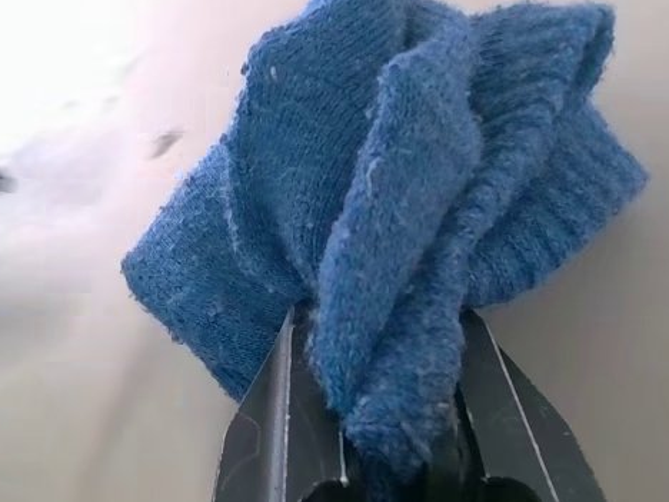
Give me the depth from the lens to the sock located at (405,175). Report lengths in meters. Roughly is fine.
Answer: 0.07 meters
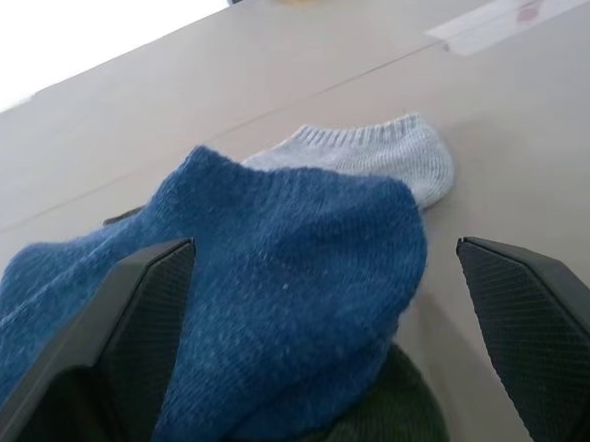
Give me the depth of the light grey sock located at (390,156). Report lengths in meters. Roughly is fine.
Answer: 0.17 meters
